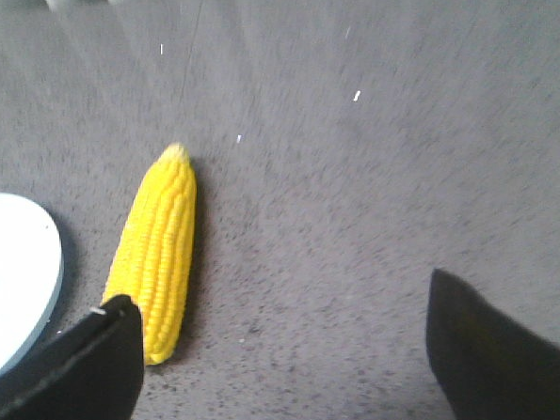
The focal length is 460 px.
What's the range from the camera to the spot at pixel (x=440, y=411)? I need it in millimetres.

~265 millimetres

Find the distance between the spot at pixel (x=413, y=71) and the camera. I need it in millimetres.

~442 millimetres

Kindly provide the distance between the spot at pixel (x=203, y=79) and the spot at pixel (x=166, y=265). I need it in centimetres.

~25.0 centimetres

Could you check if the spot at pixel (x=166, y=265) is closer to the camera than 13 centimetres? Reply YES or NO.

NO

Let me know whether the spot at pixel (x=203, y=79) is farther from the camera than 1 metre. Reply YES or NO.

NO

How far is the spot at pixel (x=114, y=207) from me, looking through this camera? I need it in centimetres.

~39.1 centimetres

